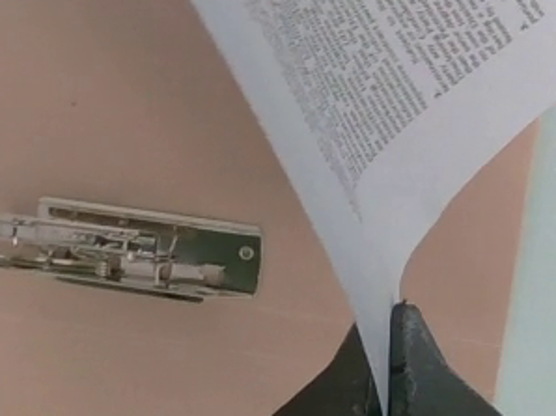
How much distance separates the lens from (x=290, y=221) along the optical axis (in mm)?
304

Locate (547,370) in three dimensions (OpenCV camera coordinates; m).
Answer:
(0.109, 0.066, 0.289)

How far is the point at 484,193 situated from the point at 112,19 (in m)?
0.162

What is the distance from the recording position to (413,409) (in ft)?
0.297

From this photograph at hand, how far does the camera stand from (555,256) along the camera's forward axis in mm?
282

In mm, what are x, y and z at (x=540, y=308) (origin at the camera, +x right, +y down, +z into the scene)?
(104, 40, 286)

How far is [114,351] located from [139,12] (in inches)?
5.56

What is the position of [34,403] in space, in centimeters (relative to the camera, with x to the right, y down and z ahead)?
(-10.6, 8.6, 34.0)

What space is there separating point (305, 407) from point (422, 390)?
16 millimetres

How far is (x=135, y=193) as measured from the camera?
317 mm

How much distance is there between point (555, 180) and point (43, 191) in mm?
209

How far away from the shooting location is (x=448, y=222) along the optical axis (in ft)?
0.951

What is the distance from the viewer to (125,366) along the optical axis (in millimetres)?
328

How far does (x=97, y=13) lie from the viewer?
1.018 ft

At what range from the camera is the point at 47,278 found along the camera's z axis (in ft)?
1.084

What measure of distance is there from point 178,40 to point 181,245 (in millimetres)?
82

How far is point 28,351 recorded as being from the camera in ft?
1.108
